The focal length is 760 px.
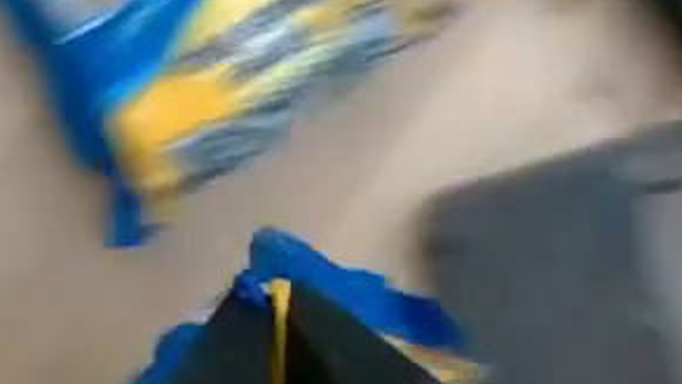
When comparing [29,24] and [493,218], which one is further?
[493,218]

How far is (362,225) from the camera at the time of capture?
0.829 feet

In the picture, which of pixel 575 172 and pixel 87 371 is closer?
pixel 87 371

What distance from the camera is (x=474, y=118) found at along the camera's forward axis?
29.0cm

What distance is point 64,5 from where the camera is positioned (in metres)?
0.174

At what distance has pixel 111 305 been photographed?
0.649ft

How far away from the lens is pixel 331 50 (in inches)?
8.54

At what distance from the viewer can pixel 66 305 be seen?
0.190 meters

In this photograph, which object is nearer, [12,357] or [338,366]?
[338,366]

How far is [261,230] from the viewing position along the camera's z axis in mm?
229

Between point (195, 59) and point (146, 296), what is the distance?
66mm

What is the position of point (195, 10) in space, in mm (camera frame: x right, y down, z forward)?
(-37, -46, 192)

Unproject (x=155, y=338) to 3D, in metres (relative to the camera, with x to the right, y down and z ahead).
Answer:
(-0.051, 0.041, 0.205)

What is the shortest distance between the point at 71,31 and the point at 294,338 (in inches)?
4.68

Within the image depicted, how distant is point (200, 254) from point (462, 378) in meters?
0.096

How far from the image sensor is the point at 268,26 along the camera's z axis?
0.669 feet

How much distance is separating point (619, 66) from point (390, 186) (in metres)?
0.137
